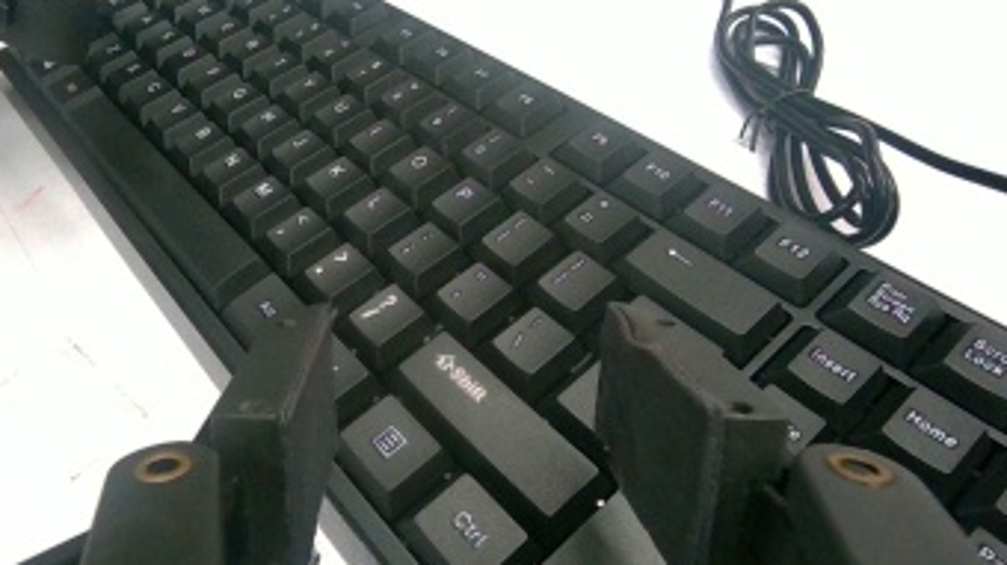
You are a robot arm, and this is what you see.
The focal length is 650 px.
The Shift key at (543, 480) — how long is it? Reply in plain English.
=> About 4.7 centimetres, I think.
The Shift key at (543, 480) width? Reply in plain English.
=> I'd say 1.7 centimetres.
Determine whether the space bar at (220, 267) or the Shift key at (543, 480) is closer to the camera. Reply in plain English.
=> Pretty sure it's the Shift key.
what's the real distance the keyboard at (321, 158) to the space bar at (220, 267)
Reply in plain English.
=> Best guess: 4.6 centimetres.
